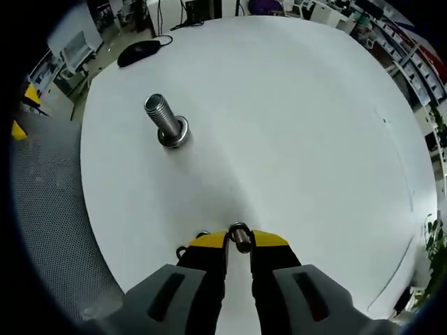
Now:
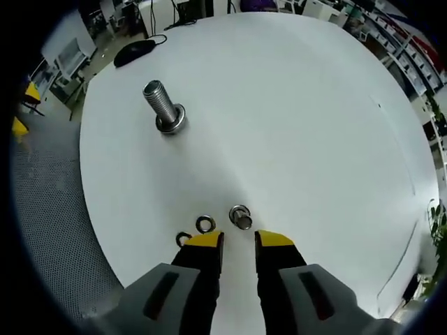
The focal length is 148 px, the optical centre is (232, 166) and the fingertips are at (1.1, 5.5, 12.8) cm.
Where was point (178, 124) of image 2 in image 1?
[181, 138]
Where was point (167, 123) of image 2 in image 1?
[169, 136]
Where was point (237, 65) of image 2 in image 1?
[244, 73]
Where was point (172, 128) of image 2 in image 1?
[174, 142]
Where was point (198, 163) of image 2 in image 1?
[201, 179]
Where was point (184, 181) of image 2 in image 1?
[186, 196]
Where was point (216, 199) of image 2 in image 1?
[218, 214]
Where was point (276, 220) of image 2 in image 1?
[276, 225]
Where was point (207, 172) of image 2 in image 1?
[210, 187]
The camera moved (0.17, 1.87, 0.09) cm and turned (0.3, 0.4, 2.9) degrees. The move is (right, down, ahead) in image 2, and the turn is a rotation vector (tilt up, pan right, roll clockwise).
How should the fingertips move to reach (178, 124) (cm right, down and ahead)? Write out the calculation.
Same point in image 1: (181, 138)
Lens distortion: too large to triangulate
Estimated depth: about 14.4 cm
Right of the camera: about -5.7 cm
Down from the camera: about -4.5 cm
From the fingertips = (right, down, depth) - fingertips = (-5.7, -4.5, 14.4) - (1.1, 5.5, 12.8) = (-6.8, -10.0, 1.6) cm
If I closed now, would that point be between the fingertips? no
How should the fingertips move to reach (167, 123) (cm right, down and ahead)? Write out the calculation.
Same point in image 1: (169, 136)
Lens distortion: too large to triangulate
Estimated depth: about 14.0 cm
Right of the camera: about -6.9 cm
Down from the camera: about -4.6 cm
From the fingertips = (right, down, depth) - fingertips = (-6.9, -4.6, 14.0) - (1.1, 5.5, 12.8) = (-8.0, -10.1, 1.2) cm
If I closed now, would that point be between the fingertips? no
